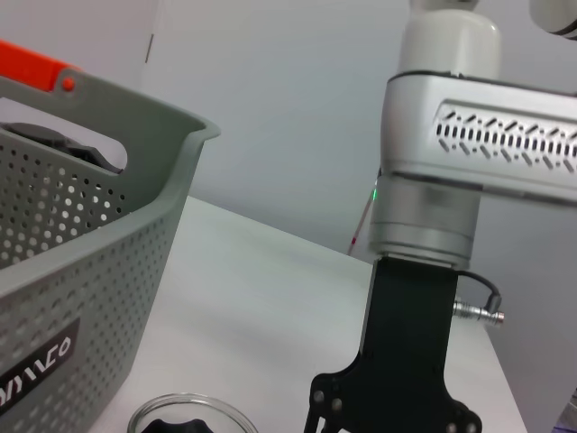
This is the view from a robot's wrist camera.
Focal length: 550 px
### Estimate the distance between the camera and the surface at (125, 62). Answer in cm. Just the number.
82.0

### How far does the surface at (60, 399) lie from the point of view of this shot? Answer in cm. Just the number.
26.1

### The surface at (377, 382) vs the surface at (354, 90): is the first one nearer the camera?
yes

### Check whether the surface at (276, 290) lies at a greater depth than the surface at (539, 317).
no

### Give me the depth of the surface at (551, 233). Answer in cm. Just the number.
79.2

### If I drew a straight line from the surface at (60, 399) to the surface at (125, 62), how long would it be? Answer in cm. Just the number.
65.5

